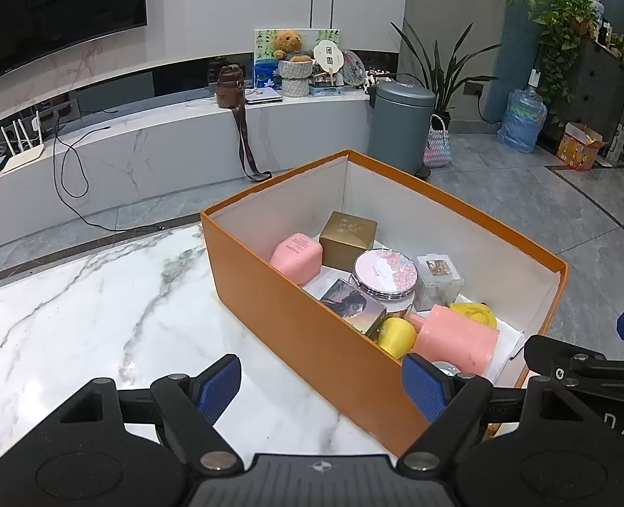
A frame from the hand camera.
Is pixel (167, 162) out past 0.8m from the camera? Yes or no? -> Yes
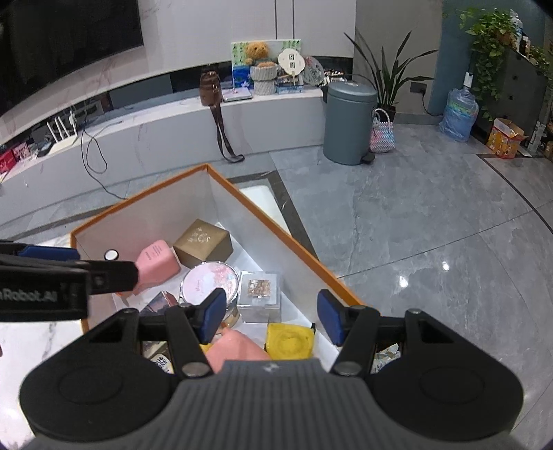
Is pixel (190, 156) out past 2m from the camera? Yes or no? -> No
